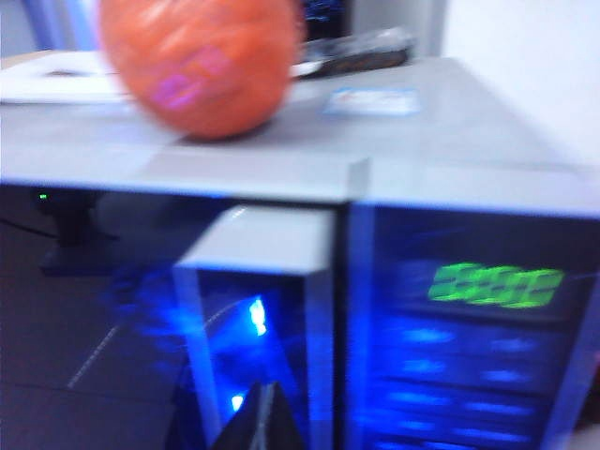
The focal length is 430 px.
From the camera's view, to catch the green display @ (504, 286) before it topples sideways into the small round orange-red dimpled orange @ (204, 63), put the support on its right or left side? left
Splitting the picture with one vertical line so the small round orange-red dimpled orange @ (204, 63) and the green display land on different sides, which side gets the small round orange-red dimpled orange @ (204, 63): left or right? left
